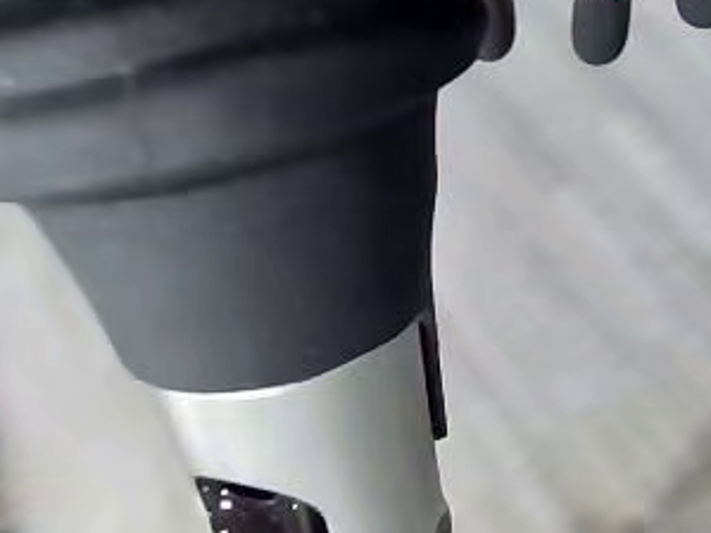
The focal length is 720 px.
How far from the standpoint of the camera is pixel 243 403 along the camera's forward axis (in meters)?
0.066

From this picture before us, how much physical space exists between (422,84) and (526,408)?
103.3 cm

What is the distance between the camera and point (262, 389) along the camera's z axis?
0.065 metres

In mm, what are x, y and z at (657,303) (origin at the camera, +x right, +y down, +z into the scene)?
(344, 43, 783)

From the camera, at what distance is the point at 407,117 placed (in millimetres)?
58

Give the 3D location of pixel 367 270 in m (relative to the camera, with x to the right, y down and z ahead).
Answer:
(0.001, 0.000, 0.062)

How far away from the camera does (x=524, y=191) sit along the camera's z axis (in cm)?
93.4

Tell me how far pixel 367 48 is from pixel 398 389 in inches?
1.27

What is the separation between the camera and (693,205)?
71.7 centimetres

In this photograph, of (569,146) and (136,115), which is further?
(569,146)

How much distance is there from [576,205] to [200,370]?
848mm

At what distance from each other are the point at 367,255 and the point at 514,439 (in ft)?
3.552

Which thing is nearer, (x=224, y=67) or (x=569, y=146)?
(x=224, y=67)

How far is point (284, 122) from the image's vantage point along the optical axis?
0.053 metres

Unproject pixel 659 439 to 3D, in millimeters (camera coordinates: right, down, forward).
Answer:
(363, 207, 828)

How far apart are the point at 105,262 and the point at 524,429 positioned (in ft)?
3.465

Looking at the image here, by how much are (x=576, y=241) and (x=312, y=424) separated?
0.855 m

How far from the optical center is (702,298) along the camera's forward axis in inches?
28.87

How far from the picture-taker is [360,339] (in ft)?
0.213

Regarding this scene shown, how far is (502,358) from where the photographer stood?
1063mm
